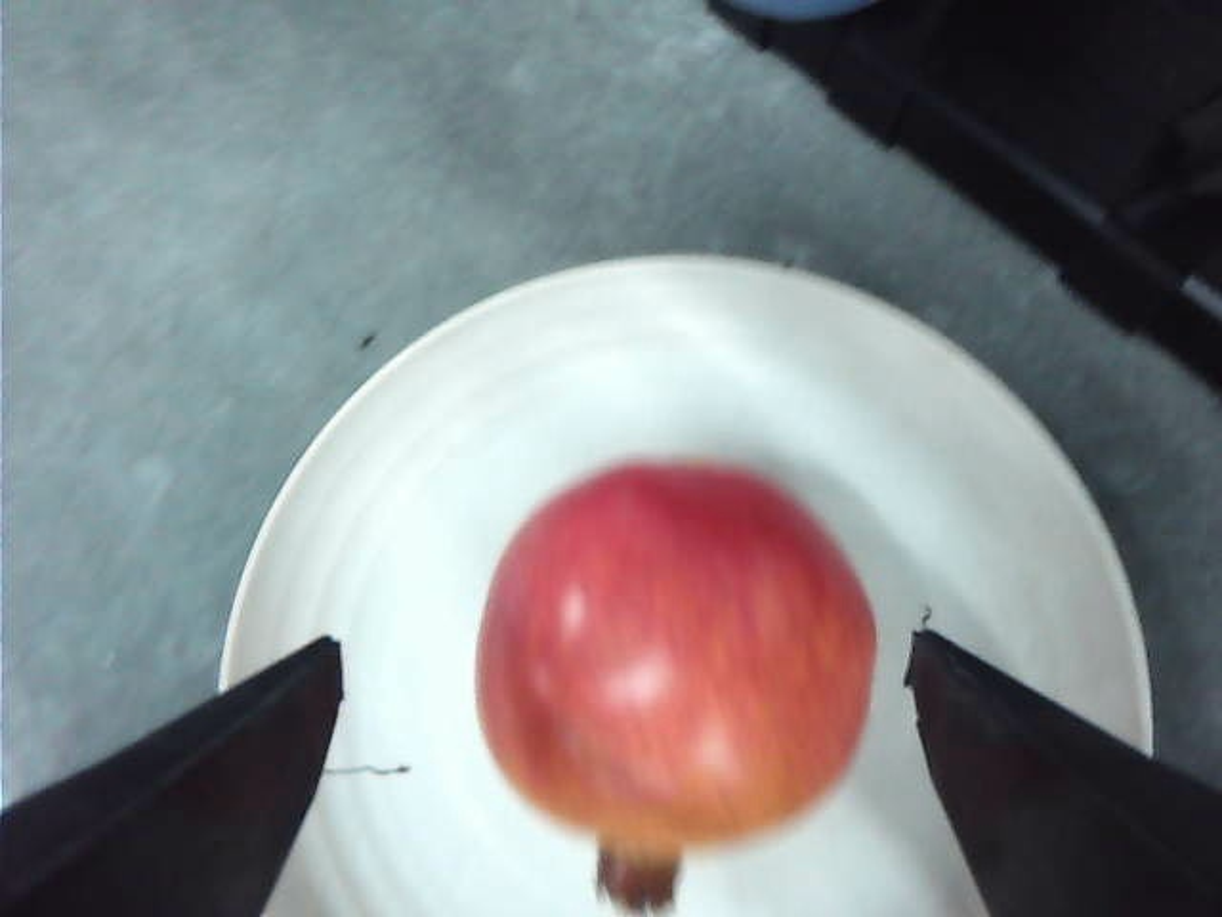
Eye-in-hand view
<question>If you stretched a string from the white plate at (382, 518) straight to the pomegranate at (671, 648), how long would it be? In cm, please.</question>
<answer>10.4 centimeters.</answer>
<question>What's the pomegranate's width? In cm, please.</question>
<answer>7.7 centimeters.</answer>
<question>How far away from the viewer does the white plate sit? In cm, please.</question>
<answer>21.9 centimeters.</answer>
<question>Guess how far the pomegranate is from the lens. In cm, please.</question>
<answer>14.4 centimeters.</answer>
